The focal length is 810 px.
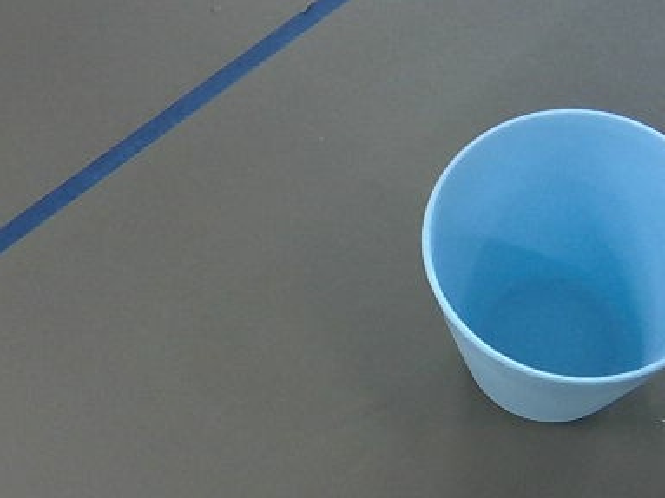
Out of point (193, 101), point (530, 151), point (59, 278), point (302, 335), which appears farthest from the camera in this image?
point (193, 101)

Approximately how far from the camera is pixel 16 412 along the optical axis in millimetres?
295

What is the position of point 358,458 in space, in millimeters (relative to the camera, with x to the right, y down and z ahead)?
(9, 70, 266)

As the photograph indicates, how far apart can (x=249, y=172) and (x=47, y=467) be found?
131 mm

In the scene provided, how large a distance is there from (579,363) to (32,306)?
0.202 meters

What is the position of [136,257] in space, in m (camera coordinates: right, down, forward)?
(-0.075, 0.004, 0.315)

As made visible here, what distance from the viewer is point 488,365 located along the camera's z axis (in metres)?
0.208

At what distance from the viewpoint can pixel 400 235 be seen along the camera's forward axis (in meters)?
0.300

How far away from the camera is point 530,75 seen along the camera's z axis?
0.321 meters

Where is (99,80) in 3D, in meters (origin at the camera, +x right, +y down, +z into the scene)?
(-0.098, -0.071, 0.356)

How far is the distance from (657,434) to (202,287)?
6.63 inches

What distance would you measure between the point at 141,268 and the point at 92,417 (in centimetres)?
5.9

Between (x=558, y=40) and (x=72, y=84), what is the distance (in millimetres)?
204

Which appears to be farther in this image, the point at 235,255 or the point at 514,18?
the point at 514,18

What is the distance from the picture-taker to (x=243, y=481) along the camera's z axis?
0.270 meters

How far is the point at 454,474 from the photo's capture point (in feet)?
0.848

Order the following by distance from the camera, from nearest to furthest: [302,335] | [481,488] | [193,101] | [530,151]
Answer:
[530,151]
[481,488]
[302,335]
[193,101]

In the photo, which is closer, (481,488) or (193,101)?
(481,488)

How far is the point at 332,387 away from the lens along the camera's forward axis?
27.9 centimetres

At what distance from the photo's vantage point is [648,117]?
0.998ft

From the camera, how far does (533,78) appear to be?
0.320 m

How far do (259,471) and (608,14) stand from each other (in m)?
0.225

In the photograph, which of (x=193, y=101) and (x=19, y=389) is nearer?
(x=19, y=389)
